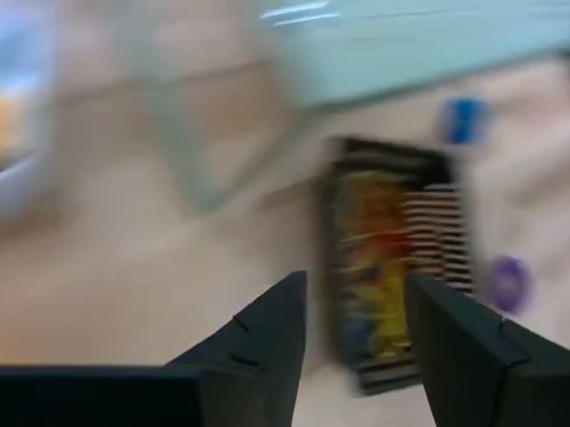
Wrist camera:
the spot at (146, 311)/the spot at (219, 39) farther from lens - The spot at (219, 39)
more distant of the spot at (525, 70) / the spot at (398, 387) - The spot at (525, 70)
d(the spot at (398, 387), the spot at (146, 311)) - 15.0 centimeters
measured distance the spot at (219, 39) to the spot at (230, 82) - 3.3 centimeters
line length the spot at (525, 70) to the spot at (128, 29) - 44.3 centimeters
